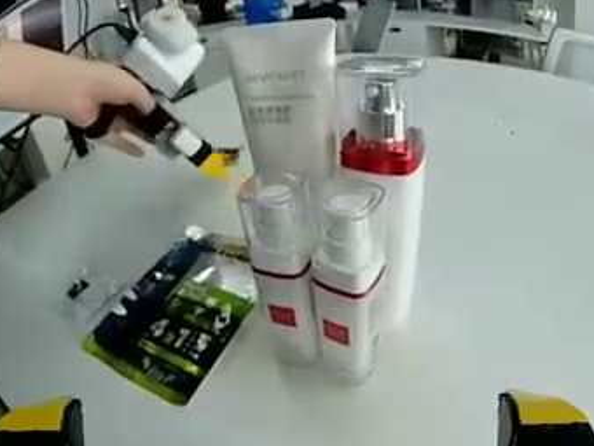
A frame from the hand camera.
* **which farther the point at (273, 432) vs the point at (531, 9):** The point at (531, 9)
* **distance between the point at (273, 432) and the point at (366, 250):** 5in
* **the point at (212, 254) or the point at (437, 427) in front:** The point at (437, 427)
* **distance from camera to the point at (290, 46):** 6in
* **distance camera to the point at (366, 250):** 6in
